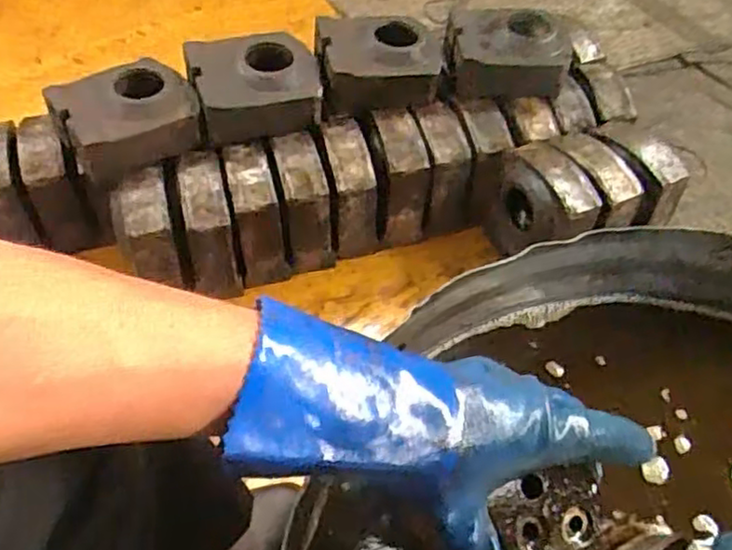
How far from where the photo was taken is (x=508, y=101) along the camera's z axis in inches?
43.43

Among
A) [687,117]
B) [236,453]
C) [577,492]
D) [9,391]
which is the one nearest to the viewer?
[9,391]

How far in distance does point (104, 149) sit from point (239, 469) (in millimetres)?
738

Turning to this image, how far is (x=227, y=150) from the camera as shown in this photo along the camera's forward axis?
1008 mm

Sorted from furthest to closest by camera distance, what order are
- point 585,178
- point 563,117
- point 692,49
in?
point 692,49 > point 563,117 > point 585,178

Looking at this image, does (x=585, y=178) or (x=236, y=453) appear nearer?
(x=236, y=453)

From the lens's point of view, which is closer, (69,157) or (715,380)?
(715,380)

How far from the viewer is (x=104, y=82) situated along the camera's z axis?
996 mm

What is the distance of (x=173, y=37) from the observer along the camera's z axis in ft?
5.22

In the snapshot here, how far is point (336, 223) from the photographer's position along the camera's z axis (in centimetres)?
103.5

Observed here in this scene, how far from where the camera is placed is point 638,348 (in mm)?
598

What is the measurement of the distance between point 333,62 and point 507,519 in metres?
0.82

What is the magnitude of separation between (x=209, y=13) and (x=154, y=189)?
83.0cm

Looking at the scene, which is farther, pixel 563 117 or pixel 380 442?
pixel 563 117

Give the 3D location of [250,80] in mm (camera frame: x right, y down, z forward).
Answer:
(-171, -288, 1015)

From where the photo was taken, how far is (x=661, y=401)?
56.9 cm

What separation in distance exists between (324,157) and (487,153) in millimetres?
252

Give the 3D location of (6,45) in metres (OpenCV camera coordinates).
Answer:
(-0.780, -0.499, 1.487)

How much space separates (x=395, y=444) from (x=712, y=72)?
1511 mm

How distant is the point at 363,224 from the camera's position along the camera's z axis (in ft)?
3.52

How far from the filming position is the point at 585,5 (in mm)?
1723

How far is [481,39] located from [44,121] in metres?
0.69

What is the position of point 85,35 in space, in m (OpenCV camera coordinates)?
(-0.618, -0.525, 1.505)
